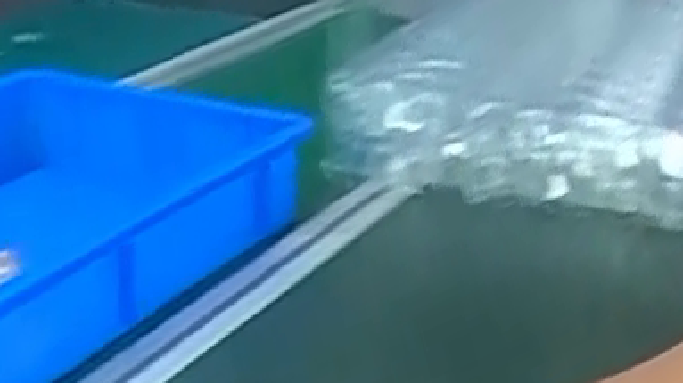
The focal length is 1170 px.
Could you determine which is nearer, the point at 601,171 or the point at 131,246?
the point at 131,246

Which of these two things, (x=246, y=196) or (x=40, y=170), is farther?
(x=40, y=170)

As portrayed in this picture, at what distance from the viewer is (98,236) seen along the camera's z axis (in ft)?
3.094

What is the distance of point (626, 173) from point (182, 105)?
0.366 meters

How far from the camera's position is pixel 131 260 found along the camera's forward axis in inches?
27.81

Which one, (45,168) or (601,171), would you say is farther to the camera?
(45,168)

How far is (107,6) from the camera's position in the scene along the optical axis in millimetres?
1493

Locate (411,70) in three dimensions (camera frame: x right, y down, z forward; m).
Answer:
(0.057, -0.100, 0.958)

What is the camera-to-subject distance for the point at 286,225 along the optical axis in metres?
0.847

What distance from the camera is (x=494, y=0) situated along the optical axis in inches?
46.74

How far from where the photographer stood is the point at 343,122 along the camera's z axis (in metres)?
0.892

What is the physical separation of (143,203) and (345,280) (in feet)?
0.786

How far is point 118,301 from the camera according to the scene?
712 millimetres

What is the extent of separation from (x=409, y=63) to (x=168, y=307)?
336mm

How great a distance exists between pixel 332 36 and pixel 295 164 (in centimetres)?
64.1

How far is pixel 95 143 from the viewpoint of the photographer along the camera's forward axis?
966 millimetres

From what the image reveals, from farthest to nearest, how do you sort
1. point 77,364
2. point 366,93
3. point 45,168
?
point 45,168 > point 366,93 > point 77,364

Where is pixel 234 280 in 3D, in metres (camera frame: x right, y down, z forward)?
(-0.070, 0.058, 0.766)

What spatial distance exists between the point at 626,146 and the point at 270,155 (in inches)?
10.17

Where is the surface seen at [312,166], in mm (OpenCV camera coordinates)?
(-21, -19, 862)

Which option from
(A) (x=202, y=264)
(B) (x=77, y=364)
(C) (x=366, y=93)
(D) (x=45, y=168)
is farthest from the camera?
(D) (x=45, y=168)

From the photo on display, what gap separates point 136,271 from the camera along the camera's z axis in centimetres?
71.6

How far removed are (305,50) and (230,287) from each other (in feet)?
2.284
